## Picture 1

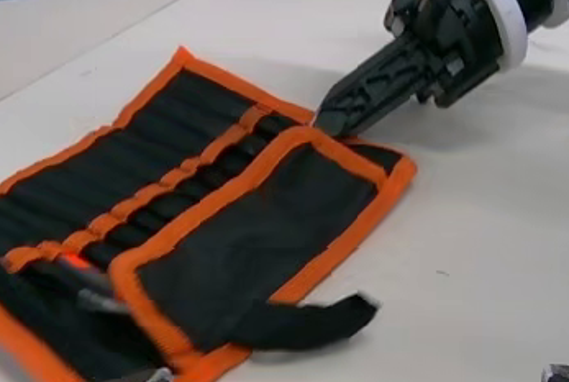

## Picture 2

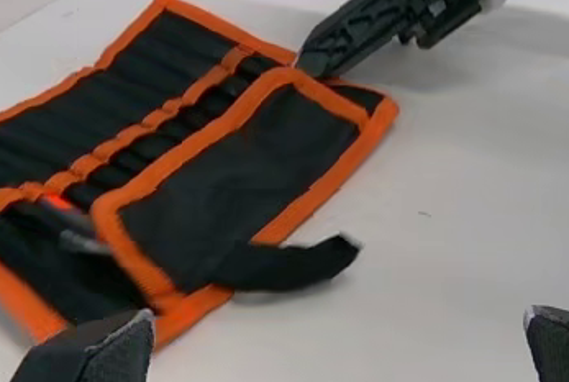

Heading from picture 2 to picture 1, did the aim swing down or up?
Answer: up
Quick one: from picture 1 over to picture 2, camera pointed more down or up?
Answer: down
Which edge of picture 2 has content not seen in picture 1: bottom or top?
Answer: bottom
